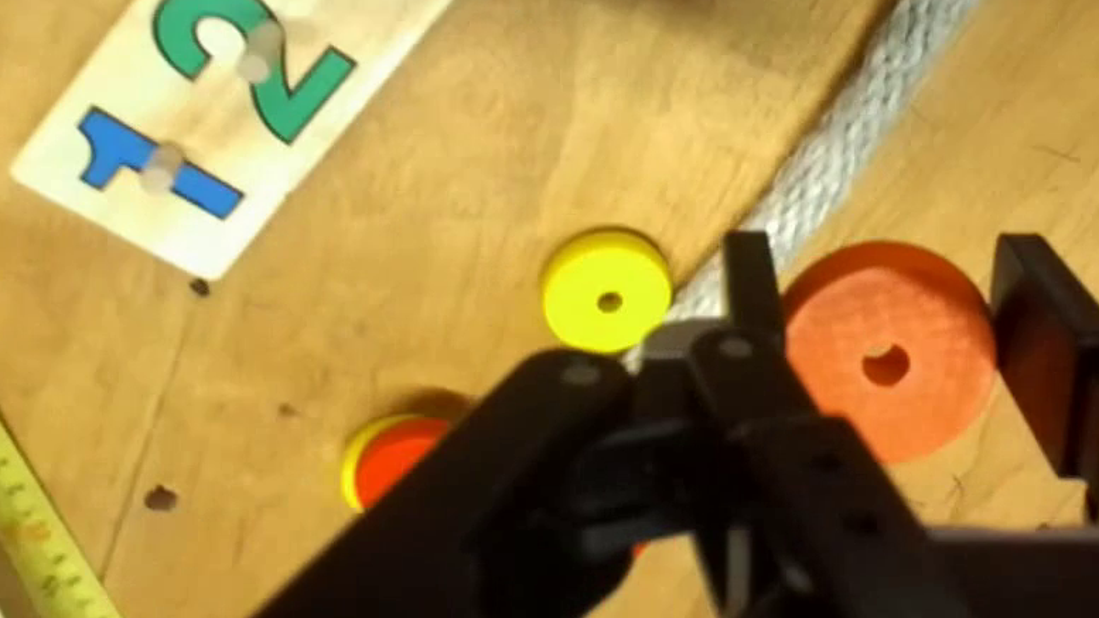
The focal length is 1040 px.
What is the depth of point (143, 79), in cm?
25.2
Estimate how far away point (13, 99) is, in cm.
24.9
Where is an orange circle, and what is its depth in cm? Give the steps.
Pixel: (880, 307)
Edges: (815, 262), (973, 420)
Size in pixels = √((973 − 815)² + (420 − 262)²) = 223 px
Physical size ≈ 3.6 cm
Distance = focal length × physical size ÷ size in pixels = 1040 × 3.6 ÷ 223 = 16.8 cm
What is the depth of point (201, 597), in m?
0.328
